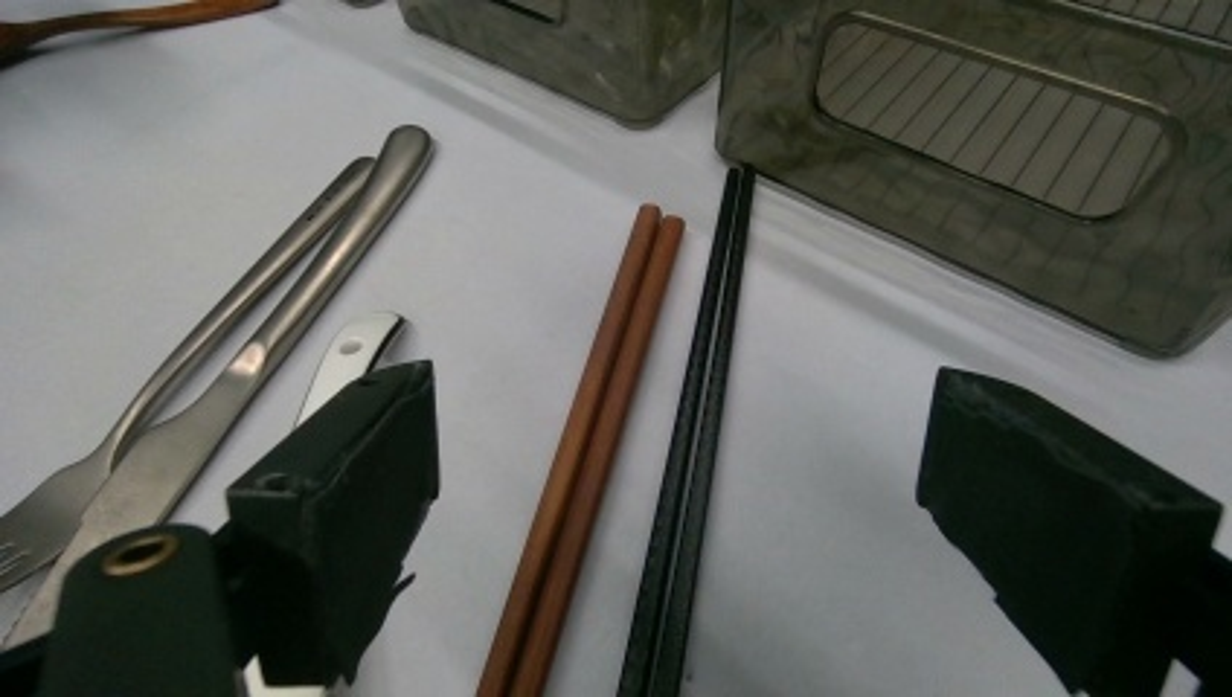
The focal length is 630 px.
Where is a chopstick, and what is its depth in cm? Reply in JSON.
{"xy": [643, 271], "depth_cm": 19.4}
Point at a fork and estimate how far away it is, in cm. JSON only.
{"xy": [39, 524], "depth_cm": 15.7}
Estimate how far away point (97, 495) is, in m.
0.161
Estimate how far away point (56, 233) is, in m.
0.230
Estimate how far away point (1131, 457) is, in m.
0.068
